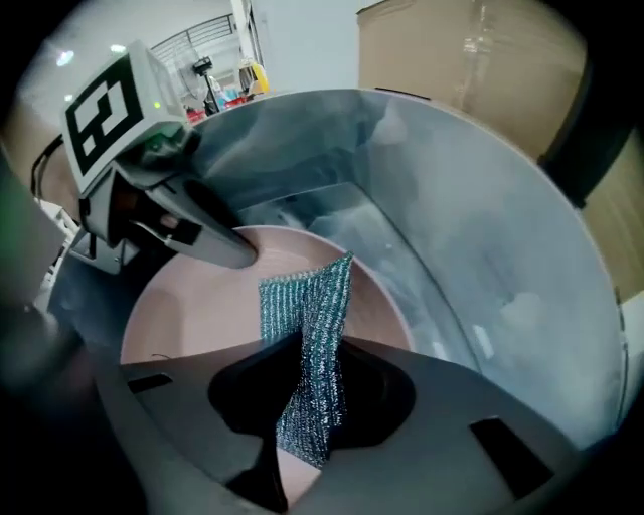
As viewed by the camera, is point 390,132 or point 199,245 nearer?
point 199,245

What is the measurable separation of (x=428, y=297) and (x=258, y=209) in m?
0.224

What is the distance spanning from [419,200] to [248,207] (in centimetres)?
20.5

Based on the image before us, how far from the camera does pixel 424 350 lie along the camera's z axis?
0.345 ft

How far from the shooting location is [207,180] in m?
0.142

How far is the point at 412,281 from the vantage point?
0.136m

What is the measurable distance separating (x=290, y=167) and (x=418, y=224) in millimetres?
161

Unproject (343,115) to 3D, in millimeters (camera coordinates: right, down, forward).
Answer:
(25, -163, 139)

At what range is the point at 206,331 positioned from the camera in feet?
0.380

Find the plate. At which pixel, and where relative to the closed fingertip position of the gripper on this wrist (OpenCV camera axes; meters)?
(202,313), offset (-0.109, 0.003, 0.015)

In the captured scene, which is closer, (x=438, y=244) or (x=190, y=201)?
(x=190, y=201)

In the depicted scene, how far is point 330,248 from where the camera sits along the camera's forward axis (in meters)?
0.120

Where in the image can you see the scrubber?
(307, 302)

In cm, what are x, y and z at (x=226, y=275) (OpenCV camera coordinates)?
(-9.2, 1.9, 13.4)

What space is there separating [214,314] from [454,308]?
226 millimetres

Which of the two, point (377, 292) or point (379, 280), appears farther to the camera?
point (379, 280)

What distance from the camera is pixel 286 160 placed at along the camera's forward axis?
0.164m

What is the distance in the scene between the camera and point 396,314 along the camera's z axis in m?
0.095

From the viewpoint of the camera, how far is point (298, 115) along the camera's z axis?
0.415 ft
